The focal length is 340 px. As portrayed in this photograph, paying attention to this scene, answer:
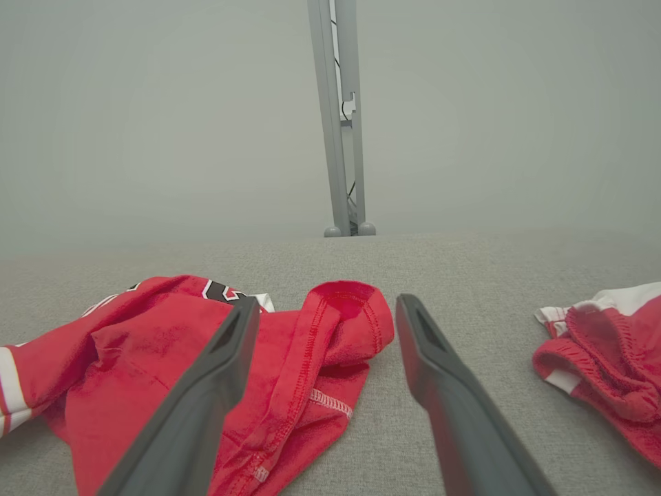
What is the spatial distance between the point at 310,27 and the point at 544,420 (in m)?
0.64

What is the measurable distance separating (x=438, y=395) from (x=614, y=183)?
826 millimetres

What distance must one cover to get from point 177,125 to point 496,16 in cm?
59.4

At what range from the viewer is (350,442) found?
8.02 inches

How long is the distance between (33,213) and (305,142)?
2.250 feet

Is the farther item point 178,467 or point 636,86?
point 636,86

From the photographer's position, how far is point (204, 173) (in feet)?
2.38

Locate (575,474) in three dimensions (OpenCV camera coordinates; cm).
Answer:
(13.8, 12.7, 17.8)

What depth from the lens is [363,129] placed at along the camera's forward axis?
0.68m

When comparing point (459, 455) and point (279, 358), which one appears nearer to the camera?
point (459, 455)

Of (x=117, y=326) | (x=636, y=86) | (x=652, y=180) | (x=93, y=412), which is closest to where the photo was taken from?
(x=93, y=412)

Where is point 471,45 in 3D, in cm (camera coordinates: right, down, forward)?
(23.4, -33.6, 59.0)

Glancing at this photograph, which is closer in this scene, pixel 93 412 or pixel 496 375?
pixel 93 412

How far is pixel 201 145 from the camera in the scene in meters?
0.70

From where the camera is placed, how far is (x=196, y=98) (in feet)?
2.16

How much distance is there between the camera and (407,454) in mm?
195

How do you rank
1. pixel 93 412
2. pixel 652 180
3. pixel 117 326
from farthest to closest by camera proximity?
pixel 652 180 > pixel 117 326 > pixel 93 412

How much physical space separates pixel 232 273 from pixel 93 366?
184 mm

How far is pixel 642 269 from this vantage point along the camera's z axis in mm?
345

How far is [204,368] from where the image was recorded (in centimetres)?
7.5

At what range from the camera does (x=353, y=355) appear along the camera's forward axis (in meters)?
0.22

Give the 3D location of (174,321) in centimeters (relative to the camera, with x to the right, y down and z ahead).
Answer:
(-10.5, 4.9, 22.1)

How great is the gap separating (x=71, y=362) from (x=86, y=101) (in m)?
0.65
